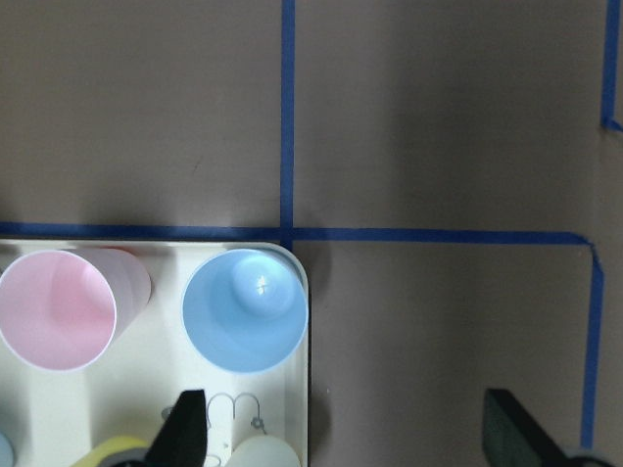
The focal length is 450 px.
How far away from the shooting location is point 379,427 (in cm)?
35.9

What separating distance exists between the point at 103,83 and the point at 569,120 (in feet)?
1.15

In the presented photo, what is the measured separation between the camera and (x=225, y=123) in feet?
1.13

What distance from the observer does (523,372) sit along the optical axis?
0.35 metres

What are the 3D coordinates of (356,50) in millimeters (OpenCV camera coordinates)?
(33, -136, 337)

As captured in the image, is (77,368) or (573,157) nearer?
(77,368)

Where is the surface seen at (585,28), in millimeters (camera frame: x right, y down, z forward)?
(201, -150, 331)

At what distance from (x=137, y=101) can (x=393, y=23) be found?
0.654ft

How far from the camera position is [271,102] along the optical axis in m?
0.34

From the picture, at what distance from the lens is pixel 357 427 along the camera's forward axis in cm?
35.9

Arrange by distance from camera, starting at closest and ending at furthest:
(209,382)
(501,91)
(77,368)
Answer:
(77,368) < (501,91) < (209,382)

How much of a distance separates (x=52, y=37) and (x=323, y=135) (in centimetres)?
21.7

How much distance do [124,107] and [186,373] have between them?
0.692 ft

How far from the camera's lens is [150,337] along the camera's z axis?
35.6 cm

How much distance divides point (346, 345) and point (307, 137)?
16.3 cm

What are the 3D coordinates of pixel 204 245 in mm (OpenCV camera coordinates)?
(-81, 9, 343)

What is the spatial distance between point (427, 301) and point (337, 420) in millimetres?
119

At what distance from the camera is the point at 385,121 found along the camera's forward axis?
0.34m

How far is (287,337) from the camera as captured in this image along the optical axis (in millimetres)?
299

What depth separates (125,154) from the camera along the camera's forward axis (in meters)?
0.35

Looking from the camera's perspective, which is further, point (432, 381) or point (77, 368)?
point (432, 381)

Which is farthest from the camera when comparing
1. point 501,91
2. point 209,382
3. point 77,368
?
point 209,382
